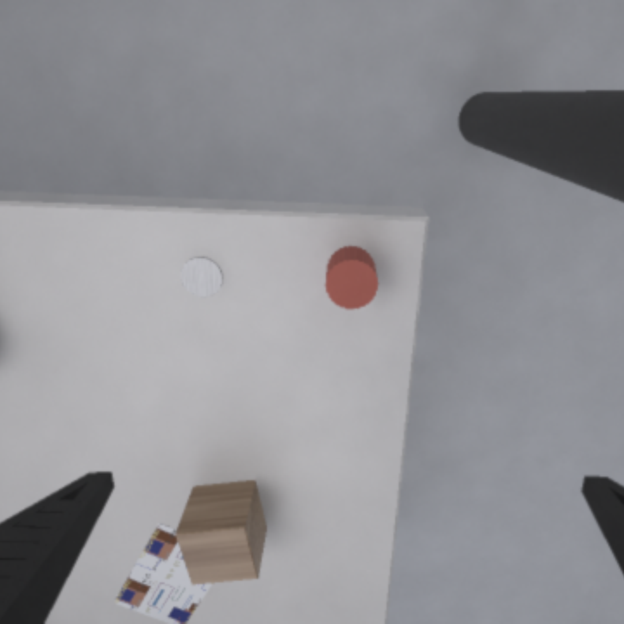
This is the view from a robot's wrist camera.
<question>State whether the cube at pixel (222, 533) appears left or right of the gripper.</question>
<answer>left</answer>
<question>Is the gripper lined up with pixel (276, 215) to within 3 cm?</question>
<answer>No</answer>
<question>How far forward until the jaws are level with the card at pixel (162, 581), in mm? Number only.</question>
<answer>176</answer>
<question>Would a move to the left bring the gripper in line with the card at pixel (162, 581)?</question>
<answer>Yes</answer>
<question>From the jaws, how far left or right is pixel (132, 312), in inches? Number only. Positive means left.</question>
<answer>4.7</answer>
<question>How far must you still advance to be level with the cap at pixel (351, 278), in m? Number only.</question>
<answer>0.151</answer>
